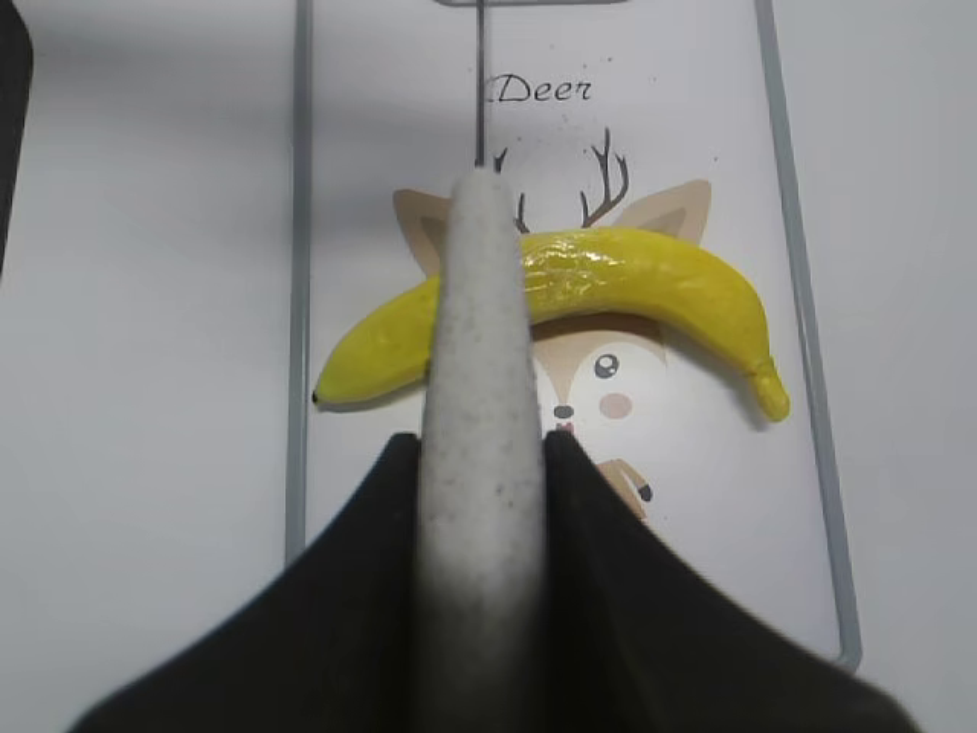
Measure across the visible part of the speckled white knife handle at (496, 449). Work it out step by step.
Physical size ≈ 1.7 cm
Opposite edges: (421, 449), (542, 450)
Apparent size = sqrt((542 - 421)^2 + (450 - 449)^2) = 121 px
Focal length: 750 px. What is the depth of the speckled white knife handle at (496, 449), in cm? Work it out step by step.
Distance = focal length * physical size / apparent size = 750 * 1.7 / 121 = 10.5 cm
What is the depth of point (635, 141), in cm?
34.0
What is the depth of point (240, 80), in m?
0.352
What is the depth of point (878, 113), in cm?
34.3
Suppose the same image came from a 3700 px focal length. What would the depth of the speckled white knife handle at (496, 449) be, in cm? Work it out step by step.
Distance = focal length * physical size / apparent size = 3700 * 1.7 / 121 = 52.0 cm
